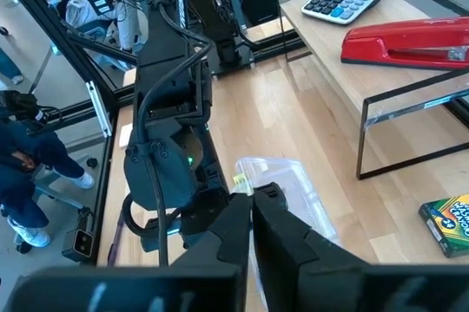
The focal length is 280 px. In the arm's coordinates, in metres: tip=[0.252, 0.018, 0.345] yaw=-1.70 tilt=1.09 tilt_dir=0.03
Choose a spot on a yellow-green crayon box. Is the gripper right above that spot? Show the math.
Yellow-green crayon box: at (465, 219)
Going straight down, the gripper lands: below the picture
Offset right in the picture ≈ 0.230 m
Offset up in the picture ≈ 0.123 m
Picture right, in the arm's axes = (cos(yaw), sin(yaw)) = (cos(-1.70), sin(-1.70)) = (-0.129, -0.992)
Picture up, in the arm's axes = (-sin(yaw), cos(yaw)) = (0.992, -0.129)
Move = offset right × picture right + offset up × picture up = 0.230 × (-0.129, -0.992) + 0.123 × (0.992, -0.129) = (0.092, -0.244) m
Goal = tip + move = (0.252, 0.018) + (0.092, -0.244) = (0.344, -0.226) m
Distance to move = √(0.092² + (-0.244)²) = 0.261 m
Lined up (within 0.02 m)? 0.261 ≥ 0.02, so no
